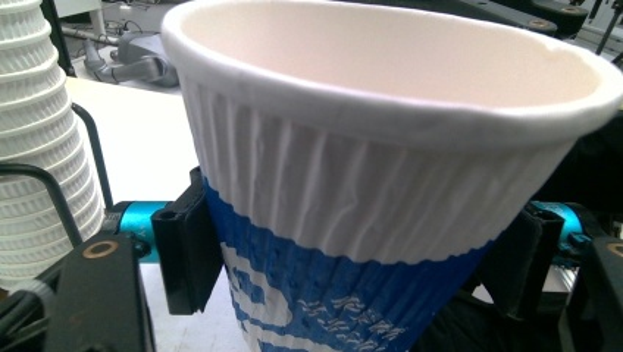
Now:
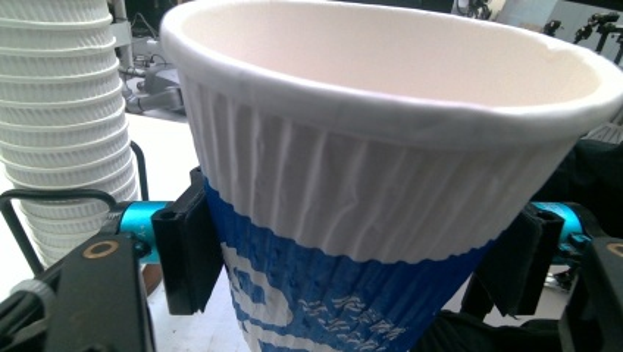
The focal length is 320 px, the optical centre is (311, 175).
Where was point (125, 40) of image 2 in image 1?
[95, 4]
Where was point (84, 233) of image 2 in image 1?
[18, 218]
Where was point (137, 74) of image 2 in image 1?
[110, 42]
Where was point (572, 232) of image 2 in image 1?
on the gripper
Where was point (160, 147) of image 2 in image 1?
[128, 117]
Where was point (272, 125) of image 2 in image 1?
on the gripper
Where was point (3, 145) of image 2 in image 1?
out of view
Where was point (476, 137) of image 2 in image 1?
on the gripper
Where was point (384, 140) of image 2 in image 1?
on the gripper
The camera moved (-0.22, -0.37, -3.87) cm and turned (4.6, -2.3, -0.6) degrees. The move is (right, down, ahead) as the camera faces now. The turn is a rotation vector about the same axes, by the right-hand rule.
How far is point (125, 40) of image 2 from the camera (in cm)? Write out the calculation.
Match in image 1: (95, 4)
Lens distortion: small
Corrected for the turn = (95, 4) rotated by (-4.6, 2.3, 0.6) degrees = (122, 37)
Disparity in x = 122 - 125 = -3 px, too small to triangulate
Depth by eye ≈ 236.2 cm
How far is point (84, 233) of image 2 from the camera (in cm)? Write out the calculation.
Match in image 1: (18, 218)
Lens distortion: small
Corrected for the turn = (18, 218) rotated by (-4.6, 2.3, 0.6) degrees = (37, 240)
Disparity in x = 37 - 84 = -47 px
Pixels from centre = 37 - 311 = -274 px
Depth = (focal length * move right - pixels from centre * move ahead) / disparity = (320 * (-0.22) - (-274) * (-3.87)) / (-47) = (-70.4 - 1060.38) / (-47) = -1130.78 / (-47) = 24.1 cm
